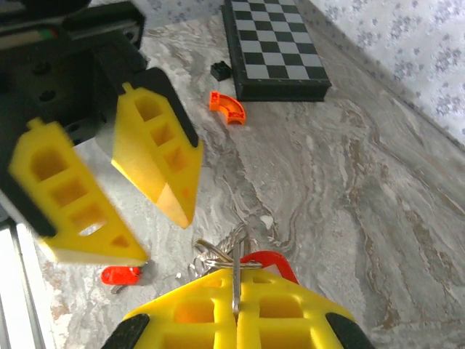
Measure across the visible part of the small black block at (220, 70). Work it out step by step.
Actual span ≈ 3.9 cm
Edge pixels: (211, 74), (229, 68)
Apparent span = √((229 − 211)² + (74 − 68)²) = 19 px
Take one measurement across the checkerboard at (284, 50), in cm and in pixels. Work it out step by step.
Actual span ≈ 18.2 cm
Edge pixels: (229, 50), (315, 50)
Apparent span = 315 − 229 = 86 px
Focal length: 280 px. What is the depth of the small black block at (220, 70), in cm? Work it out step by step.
Depth = focal length × actual span / apparent span = 280 × 3.9 / 19 = 57.5 cm
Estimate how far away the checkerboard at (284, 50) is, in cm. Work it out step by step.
Depth = focal length × actual span / apparent span = 280 × 18.2 / 86 = 59.3 cm
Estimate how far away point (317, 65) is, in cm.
57.0
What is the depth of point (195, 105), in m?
0.529
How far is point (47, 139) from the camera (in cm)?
9.8
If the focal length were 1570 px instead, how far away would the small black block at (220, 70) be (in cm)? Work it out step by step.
Depth = focal length × actual span / apparent span = 1570 × 3.9 / 19 = 322.3 cm
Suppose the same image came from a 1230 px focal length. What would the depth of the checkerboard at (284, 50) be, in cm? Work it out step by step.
Depth = focal length × actual span / apparent span = 1230 × 18.2 / 86 = 260.3 cm
